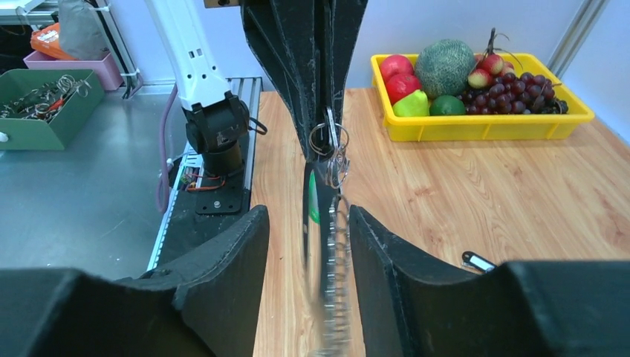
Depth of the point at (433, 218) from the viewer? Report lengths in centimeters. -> 48.9 cm
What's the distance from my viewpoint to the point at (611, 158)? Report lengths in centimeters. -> 57.7 cm
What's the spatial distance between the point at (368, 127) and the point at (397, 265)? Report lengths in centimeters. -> 58.4 cm
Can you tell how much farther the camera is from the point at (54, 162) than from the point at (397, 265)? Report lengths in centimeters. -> 49.5 cm
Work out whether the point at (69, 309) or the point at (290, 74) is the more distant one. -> The point at (290, 74)
